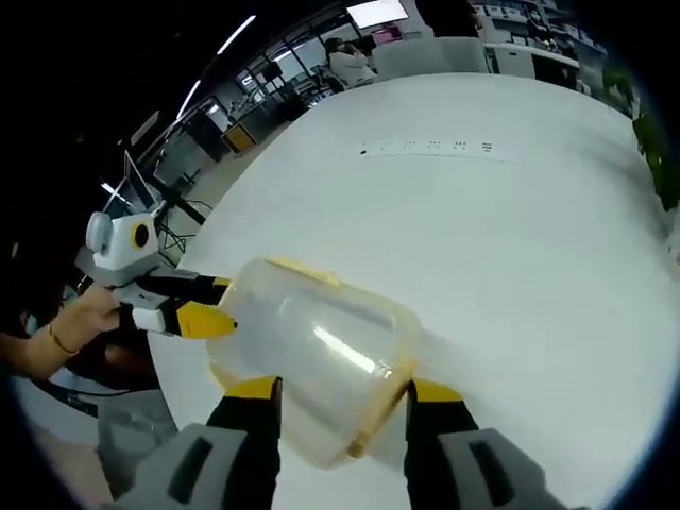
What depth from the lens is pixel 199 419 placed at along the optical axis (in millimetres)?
225

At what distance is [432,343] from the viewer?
0.529ft

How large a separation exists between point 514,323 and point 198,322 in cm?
24.8

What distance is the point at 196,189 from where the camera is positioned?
458.3 cm

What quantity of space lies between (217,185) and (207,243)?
4.03 metres

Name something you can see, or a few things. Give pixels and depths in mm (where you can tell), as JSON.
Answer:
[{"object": "container", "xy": [319, 340]}, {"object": "yellow latch", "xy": [303, 269]}, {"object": "tabletop", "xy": [499, 223], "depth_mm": 178}]

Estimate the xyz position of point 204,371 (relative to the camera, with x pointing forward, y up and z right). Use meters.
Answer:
(0.265, -0.145, -0.204)

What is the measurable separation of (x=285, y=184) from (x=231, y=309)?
31.8 cm

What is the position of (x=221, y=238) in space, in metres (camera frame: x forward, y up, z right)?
(0.446, 0.080, -0.269)

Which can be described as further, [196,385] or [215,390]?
[196,385]

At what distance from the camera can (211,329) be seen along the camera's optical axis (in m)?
0.15

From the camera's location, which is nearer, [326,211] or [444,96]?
[326,211]

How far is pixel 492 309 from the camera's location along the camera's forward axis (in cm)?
15.0

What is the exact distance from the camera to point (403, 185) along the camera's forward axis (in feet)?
0.87

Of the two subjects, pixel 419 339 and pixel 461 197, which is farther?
pixel 461 197

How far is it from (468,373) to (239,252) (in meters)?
0.38

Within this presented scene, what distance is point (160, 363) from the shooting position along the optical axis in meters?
0.35

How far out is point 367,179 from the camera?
305mm
